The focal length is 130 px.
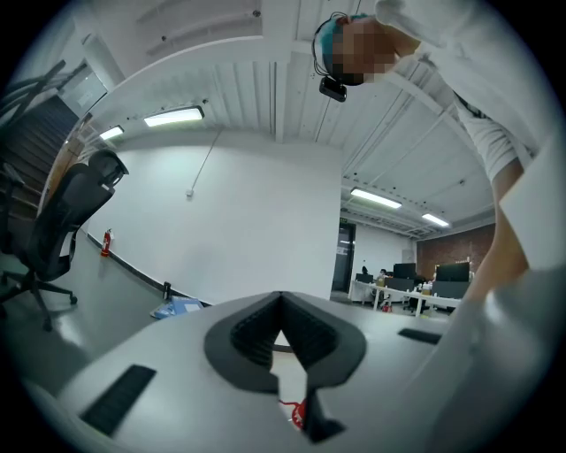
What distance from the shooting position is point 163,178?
1.493 m

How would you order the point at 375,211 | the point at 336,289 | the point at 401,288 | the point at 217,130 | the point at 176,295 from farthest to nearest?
1. the point at 336,289
2. the point at 375,211
3. the point at 401,288
4. the point at 217,130
5. the point at 176,295

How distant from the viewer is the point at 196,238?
1372 millimetres

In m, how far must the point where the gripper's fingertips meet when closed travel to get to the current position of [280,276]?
1.326

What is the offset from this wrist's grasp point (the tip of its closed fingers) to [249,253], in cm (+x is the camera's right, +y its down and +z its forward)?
(-37.4, 22.5, 126.9)

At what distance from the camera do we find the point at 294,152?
1.689 metres

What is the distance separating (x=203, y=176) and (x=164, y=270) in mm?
1282

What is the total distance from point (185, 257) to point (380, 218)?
4.811 metres

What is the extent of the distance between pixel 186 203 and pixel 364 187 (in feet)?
10.207

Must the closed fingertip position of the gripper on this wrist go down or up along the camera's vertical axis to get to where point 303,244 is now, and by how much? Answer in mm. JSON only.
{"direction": "down", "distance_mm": 136}

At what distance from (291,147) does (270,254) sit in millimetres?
1467

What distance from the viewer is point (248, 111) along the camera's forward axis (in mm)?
1461

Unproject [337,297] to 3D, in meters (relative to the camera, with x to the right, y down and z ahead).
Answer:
(1.581, 2.102, 3.564)

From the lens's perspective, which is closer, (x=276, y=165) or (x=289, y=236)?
(x=289, y=236)

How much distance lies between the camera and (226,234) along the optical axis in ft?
4.600

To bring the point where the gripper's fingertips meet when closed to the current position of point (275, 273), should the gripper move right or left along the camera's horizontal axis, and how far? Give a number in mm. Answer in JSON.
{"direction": "left", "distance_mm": 100}

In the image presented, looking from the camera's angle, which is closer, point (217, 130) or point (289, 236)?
point (289, 236)

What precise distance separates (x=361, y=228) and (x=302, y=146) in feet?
11.694

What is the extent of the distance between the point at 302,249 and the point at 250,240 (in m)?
0.572

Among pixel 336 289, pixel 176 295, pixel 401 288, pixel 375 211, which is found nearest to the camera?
pixel 176 295

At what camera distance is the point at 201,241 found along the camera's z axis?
4.495ft

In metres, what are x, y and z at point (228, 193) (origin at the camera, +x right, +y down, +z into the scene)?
(-0.664, -0.407, 1.502)

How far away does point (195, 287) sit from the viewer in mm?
1262

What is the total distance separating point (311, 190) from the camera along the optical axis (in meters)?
1.578

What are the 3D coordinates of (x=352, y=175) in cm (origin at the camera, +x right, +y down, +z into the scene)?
(132.6, -100.9, 234.6)

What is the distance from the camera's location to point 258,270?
135.0 centimetres
